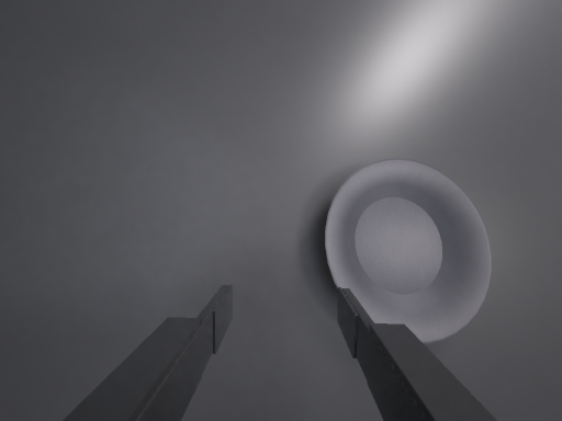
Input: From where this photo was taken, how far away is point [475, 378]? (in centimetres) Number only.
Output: 21.6
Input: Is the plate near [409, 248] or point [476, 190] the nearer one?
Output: plate near [409, 248]
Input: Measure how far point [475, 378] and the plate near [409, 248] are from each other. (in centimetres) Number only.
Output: 15.4
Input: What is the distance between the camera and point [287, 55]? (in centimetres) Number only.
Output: 26.4
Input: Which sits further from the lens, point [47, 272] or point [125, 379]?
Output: point [47, 272]
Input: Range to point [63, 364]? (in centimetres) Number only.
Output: 16.8
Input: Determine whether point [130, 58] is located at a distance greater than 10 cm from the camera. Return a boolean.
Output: True
